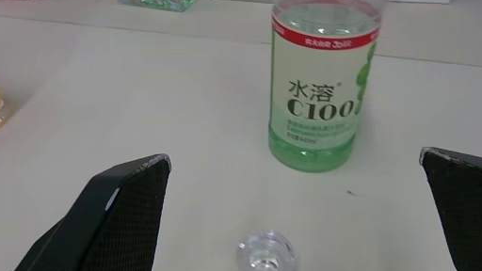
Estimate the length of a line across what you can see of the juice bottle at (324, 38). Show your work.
Physical span ≈ 5.9 cm
Endpoints: (272, 27), (374, 50)
Span in pixels = √((374 − 272)² + (50 − 27)²) = 105 px
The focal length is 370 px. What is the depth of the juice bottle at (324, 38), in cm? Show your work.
Depth = focal length × physical span / span in pixels = 370 × 5.9 / 105 = 20.8 cm
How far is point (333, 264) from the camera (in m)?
0.195
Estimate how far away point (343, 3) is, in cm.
18.7
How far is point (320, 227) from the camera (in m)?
0.213
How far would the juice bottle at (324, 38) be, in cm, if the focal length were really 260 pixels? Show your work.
Depth = focal length × physical span / span in pixels = 260 × 5.9 / 105 = 14.6 cm
